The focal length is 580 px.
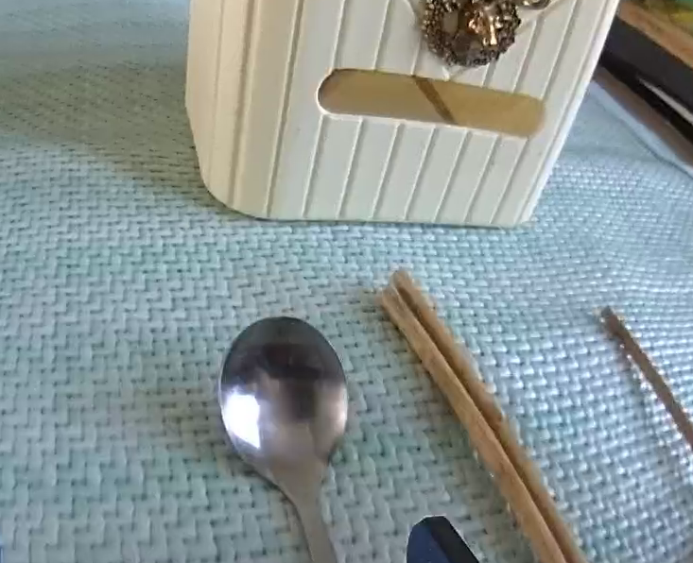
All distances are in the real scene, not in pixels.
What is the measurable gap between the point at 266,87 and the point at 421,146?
6.5cm

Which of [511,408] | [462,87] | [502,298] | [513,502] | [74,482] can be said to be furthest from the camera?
[502,298]

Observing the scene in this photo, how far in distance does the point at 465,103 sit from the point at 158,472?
168 millimetres

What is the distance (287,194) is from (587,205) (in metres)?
0.192

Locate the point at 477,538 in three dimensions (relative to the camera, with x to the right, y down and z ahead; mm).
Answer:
(39, 68, 148)

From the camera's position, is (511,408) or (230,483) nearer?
(230,483)

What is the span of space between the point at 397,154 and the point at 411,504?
12.9 centimetres

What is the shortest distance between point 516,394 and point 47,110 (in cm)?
25.5

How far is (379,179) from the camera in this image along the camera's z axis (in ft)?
0.745

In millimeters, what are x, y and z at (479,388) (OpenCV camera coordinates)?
(42, 32, 178)

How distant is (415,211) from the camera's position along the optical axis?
24.4 centimetres

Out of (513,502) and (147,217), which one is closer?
(513,502)

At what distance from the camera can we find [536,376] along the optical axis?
0.662ft

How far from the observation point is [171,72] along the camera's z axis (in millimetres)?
319

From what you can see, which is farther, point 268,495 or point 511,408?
point 511,408

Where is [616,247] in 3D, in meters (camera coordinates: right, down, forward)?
(0.147, -0.022, 0.292)

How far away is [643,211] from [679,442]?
0.610ft

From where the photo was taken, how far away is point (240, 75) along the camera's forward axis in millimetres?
191

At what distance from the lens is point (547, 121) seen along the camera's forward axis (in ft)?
0.751

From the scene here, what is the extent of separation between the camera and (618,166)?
1.221 feet

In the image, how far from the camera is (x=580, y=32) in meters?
0.201

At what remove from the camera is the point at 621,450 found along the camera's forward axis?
18.8 centimetres

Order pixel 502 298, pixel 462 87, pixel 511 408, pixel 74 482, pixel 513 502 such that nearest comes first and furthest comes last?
1. pixel 74 482
2. pixel 513 502
3. pixel 511 408
4. pixel 462 87
5. pixel 502 298
